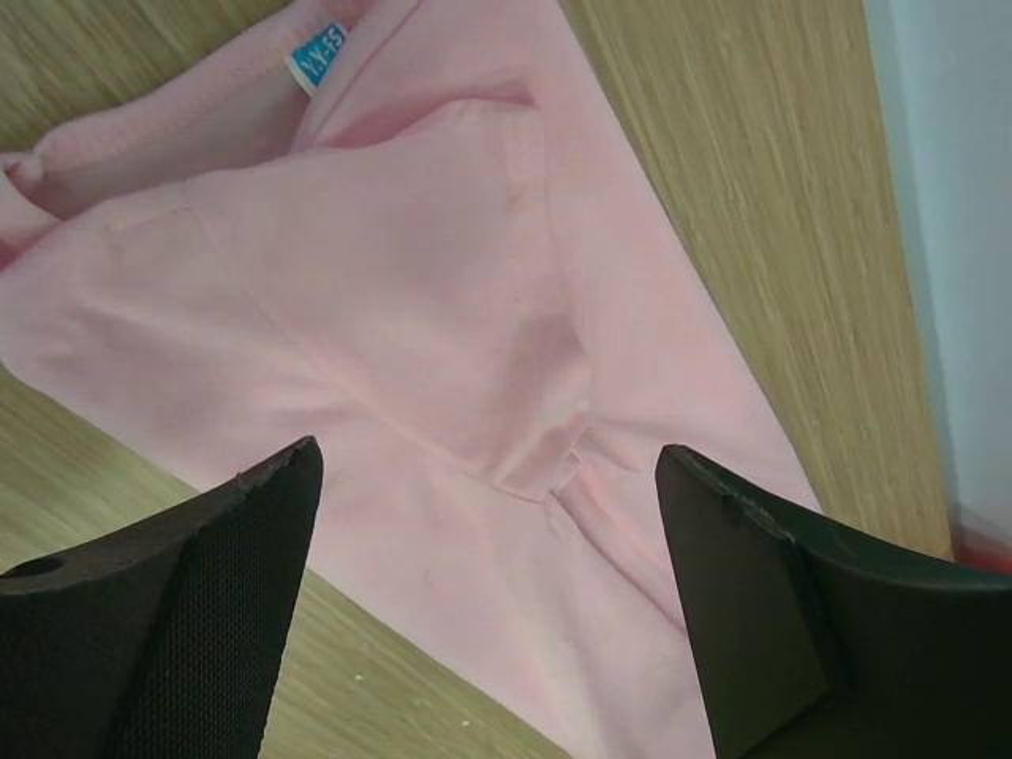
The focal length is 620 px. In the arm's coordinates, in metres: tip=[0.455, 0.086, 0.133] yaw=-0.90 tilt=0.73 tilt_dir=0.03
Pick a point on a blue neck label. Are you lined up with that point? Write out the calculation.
Blue neck label: at (317, 56)
Where the gripper would land if lowered vertically: (359, 350)
Gap right in the image ≈ -0.009 m
Gap up in the image ≈ 0.104 m
Image right, in the arm's axes = (cos(yaw), sin(yaw)) = (cos(-0.90), sin(-0.90)) = (0.622, -0.783)
Image up, in the arm's axes = (-sin(yaw), cos(yaw)) = (0.783, 0.622)
Move = gap right × image right + gap up × image up = -0.009 × (0.622, -0.783) + 0.104 × (0.783, 0.622) = (0.076, 0.072) m
Target = tip + move = (0.455, 0.086) + (0.076, 0.072) = (0.531, 0.158) m
Length of the move = √(0.076² + 0.072²) = 0.105 m
Lined up (within 0.02 m)? 0.105 ≥ 0.02, so no
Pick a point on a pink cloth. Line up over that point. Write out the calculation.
Pink cloth: at (476, 364)
Where the gripper would land if lowered vertically: (359, 350)
Gap right in the image ≈ 0.050 m
Gap up in the image ≈ -0.012 m
Image right, in the arm's axes = (cos(yaw), sin(yaw)) = (cos(-0.90), sin(-0.90)) = (0.622, -0.783)
Image up, in the arm's axes = (-sin(yaw), cos(yaw)) = (0.783, 0.622)
Move = gap right × image right + gap up × image up = 0.050 × (0.622, -0.783) + (-0.012) × (0.783, 0.622) = (0.022, -0.047) m
Target = tip + move = (0.455, 0.086) + (0.022, -0.047) = (0.477, 0.039) m
Length of the move = √(0.022² + (-0.047)²) = 0.052 m
Lined up to begin with (within 0.02 m)? 0.052 ≥ 0.02, so no
